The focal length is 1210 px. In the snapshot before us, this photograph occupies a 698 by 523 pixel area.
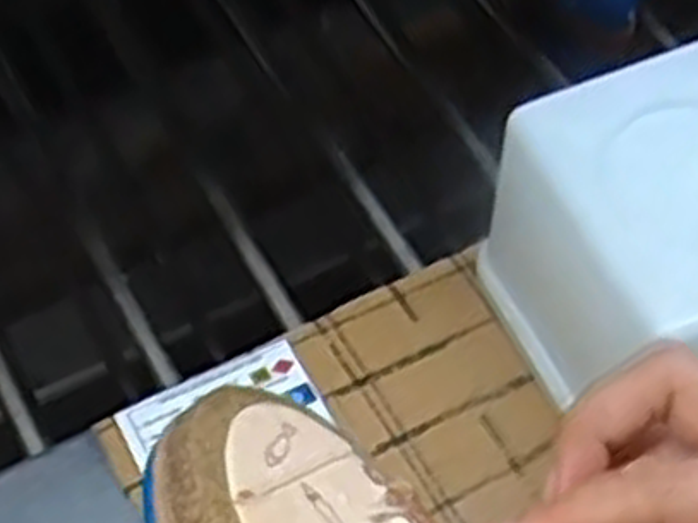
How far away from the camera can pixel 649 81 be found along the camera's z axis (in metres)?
0.438

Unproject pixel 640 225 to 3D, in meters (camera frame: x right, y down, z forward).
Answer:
(0.097, -0.012, 0.399)

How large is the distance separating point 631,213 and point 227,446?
0.602ft

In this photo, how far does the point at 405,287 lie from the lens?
51.5 centimetres

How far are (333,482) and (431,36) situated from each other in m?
0.807

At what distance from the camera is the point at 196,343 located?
0.854m

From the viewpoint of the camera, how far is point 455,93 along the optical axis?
1.055m

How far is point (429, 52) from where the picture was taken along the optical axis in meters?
1.062

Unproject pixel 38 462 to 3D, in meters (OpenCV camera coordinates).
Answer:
(-0.123, 0.080, 0.480)

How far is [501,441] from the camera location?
0.469m

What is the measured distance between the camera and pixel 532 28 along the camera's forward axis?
25.88 inches

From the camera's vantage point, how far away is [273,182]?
1.097 meters

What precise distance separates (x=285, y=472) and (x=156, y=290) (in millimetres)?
614

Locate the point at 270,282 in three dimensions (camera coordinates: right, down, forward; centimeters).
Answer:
(-3.7, 1.0, 57.4)

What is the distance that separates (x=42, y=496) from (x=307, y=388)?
112 mm

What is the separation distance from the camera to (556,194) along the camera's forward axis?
411mm
